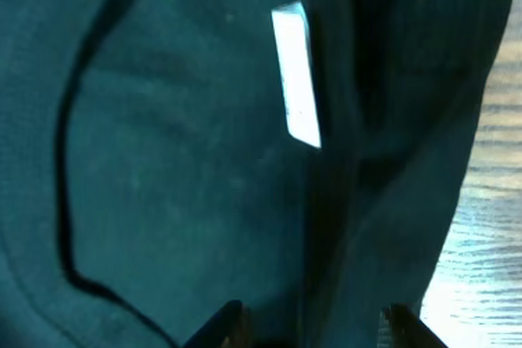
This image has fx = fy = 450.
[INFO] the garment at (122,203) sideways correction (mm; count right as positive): -65
